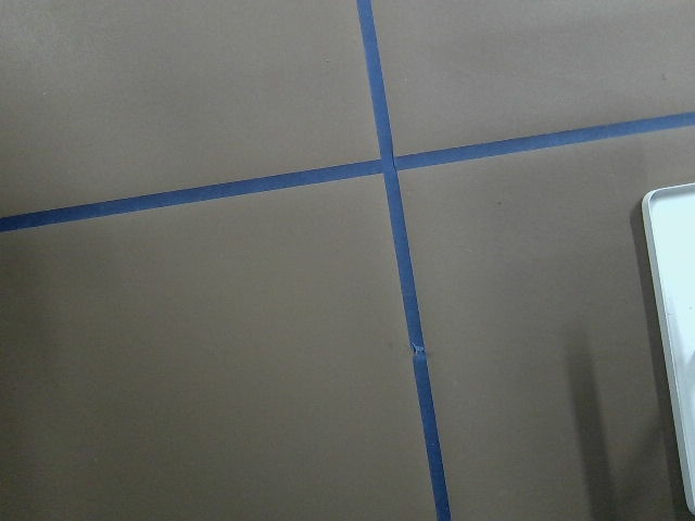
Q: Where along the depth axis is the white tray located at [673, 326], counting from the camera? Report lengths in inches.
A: 14.2 inches
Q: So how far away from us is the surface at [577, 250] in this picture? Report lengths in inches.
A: 14.2 inches
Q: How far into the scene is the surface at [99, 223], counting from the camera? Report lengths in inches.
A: 14.0 inches
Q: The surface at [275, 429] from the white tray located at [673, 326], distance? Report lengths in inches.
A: 11.6 inches
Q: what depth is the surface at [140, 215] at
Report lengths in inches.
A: 14.0 inches
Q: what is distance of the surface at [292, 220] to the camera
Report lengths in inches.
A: 14.1 inches
